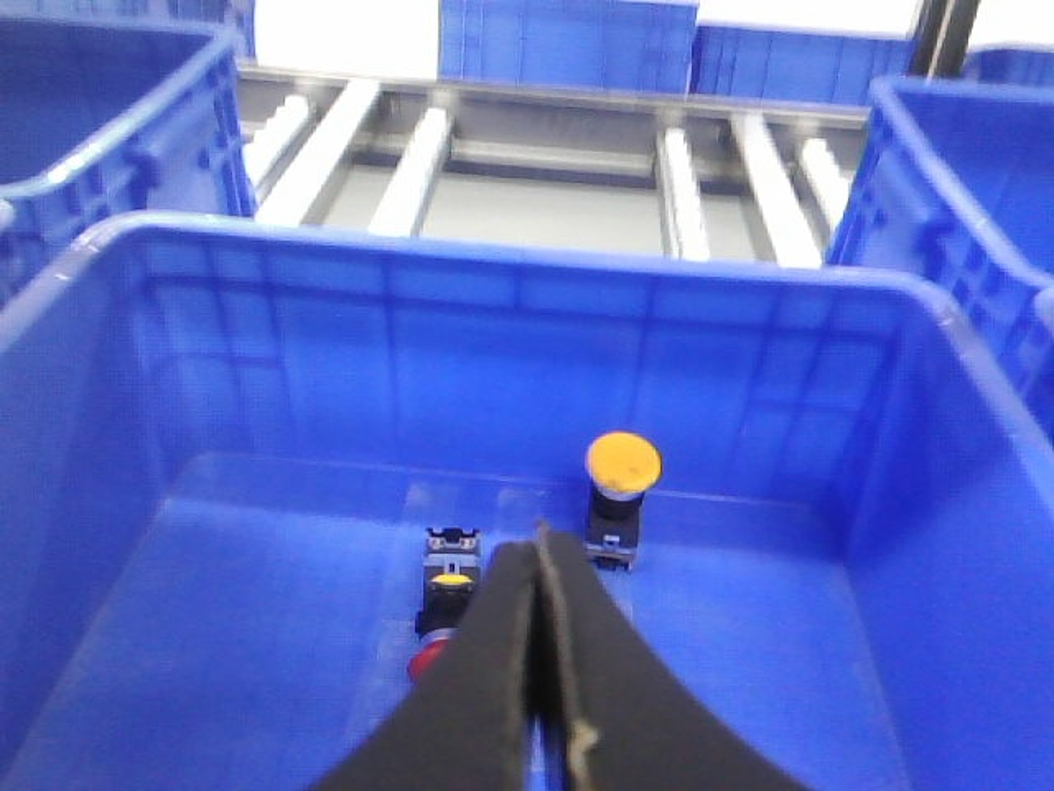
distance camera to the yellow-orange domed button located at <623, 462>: 402 mm
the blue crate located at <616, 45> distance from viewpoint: 1097 mm
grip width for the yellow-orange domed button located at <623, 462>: 37 mm
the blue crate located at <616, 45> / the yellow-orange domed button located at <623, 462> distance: 854 mm
